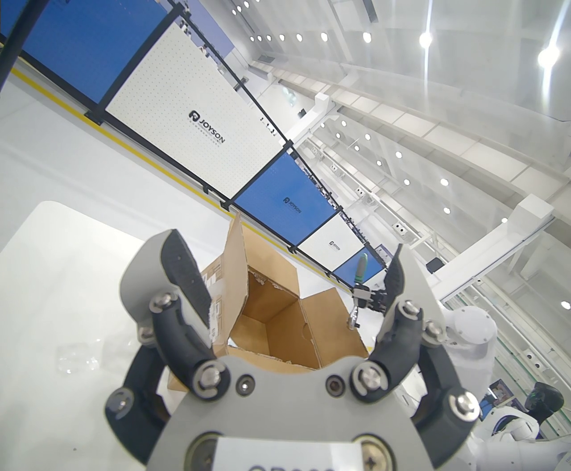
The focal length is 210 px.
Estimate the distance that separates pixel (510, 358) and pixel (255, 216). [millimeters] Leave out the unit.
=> 9385
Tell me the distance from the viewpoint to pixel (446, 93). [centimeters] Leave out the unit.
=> 521.6
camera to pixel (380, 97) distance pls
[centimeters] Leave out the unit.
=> 694.0
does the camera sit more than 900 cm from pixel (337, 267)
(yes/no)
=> No
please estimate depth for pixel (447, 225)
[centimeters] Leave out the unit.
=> 741.7
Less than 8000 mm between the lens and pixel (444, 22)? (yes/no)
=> Yes
